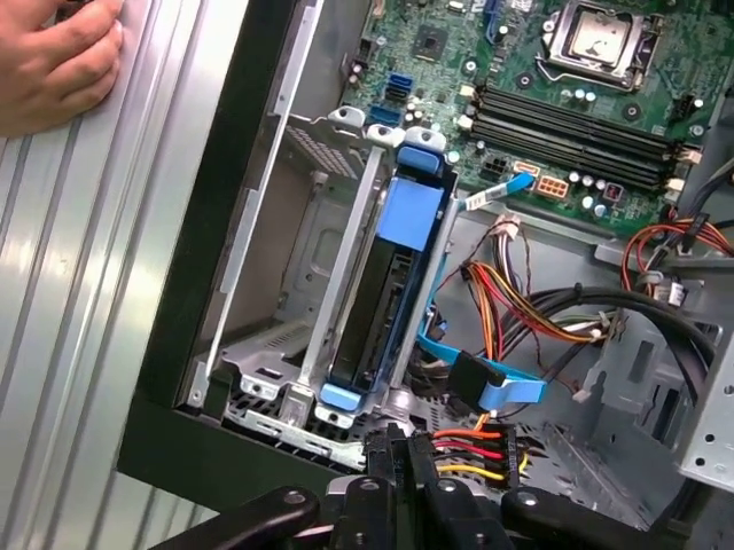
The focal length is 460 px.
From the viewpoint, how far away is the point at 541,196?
0.322 meters

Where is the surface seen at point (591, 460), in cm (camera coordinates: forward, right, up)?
(30.1, 15.1, -12.0)

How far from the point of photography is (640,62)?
1.010ft

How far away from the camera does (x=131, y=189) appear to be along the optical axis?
14.81 inches

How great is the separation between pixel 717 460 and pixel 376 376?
139 millimetres

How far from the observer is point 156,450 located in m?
0.192

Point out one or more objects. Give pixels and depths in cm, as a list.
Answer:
- metal drive cage [298, 288]: 35.8 cm
- disk [396, 245]: 19.7 cm

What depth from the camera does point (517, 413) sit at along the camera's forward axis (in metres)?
0.339

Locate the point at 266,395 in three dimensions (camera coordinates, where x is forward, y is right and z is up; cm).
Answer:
(20.1, -4.4, -5.1)

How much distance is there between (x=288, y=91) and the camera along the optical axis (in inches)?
7.29

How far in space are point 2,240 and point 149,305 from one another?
0.481 feet

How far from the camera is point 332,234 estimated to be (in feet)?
1.163

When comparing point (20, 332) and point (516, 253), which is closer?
point (516, 253)

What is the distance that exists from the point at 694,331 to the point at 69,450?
472 mm

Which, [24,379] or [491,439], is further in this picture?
[24,379]

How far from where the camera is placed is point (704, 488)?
0.190m

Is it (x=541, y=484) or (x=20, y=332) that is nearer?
(x=541, y=484)

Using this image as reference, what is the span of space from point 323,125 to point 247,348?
4.54 inches
